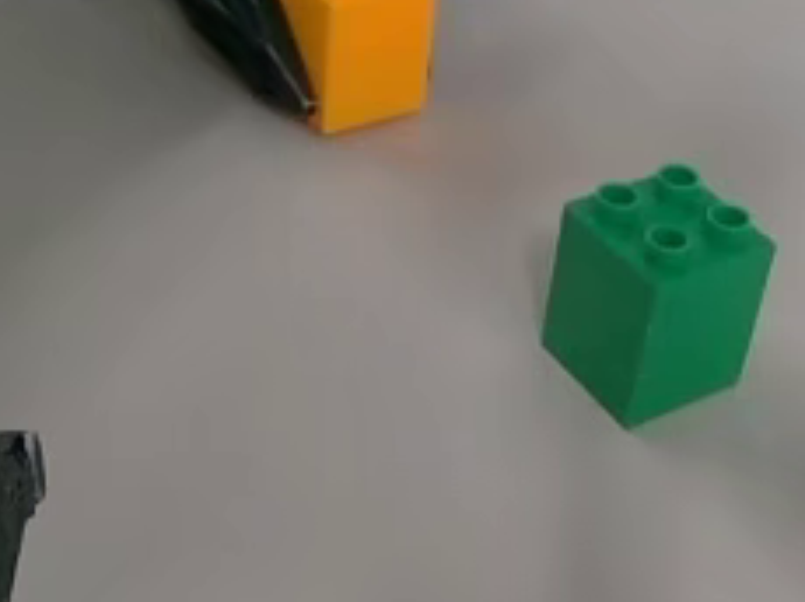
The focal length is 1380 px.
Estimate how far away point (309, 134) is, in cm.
37.3
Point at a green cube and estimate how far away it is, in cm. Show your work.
Location: (659, 267)
Endpoints: (619, 420), (687, 166)
Size in pixels = √((687 - 619)² + (420 - 166)²) = 263 px
True size ≈ 5.5 cm
Depth = focal length · true size / size in pixels = 1380 · 5.5 / 263 = 28.9 cm
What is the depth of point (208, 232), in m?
0.338
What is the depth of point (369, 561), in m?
0.265
